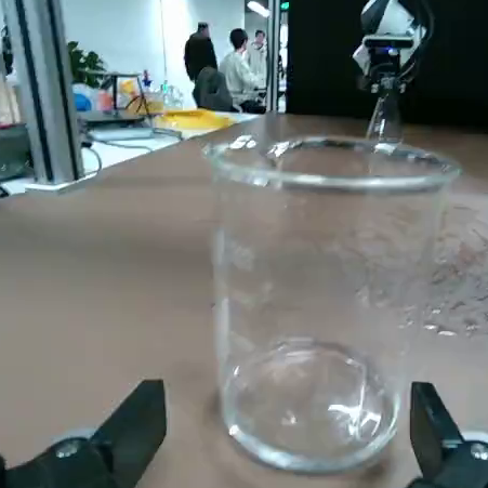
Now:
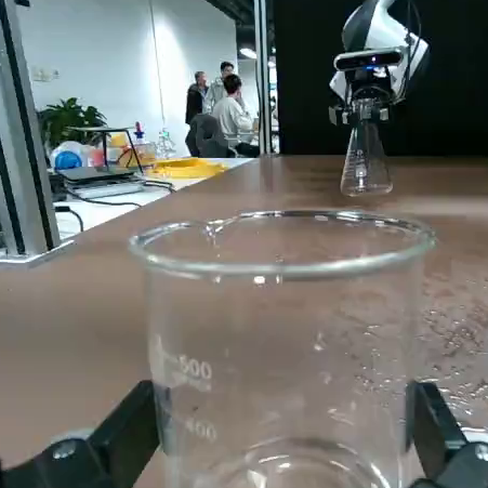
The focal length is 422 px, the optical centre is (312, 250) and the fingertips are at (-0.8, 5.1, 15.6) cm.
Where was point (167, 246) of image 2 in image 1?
[236, 157]
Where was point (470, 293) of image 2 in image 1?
[458, 240]
